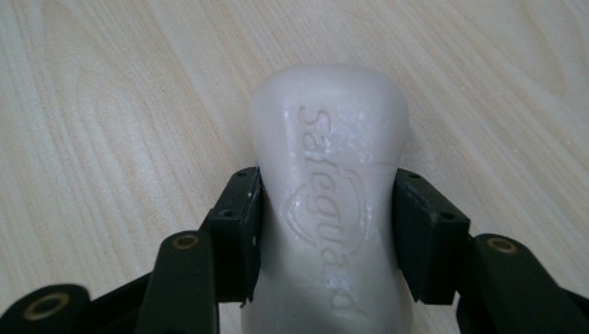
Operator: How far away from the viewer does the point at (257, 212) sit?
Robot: about 7.9 centimeters
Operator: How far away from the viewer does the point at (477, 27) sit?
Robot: about 13.2 centimeters
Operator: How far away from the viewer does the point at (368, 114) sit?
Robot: about 7.4 centimeters
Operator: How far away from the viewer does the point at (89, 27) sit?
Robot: about 12.9 centimeters
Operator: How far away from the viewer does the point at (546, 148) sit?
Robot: about 12.3 centimeters
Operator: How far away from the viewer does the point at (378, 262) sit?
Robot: about 7.1 centimeters
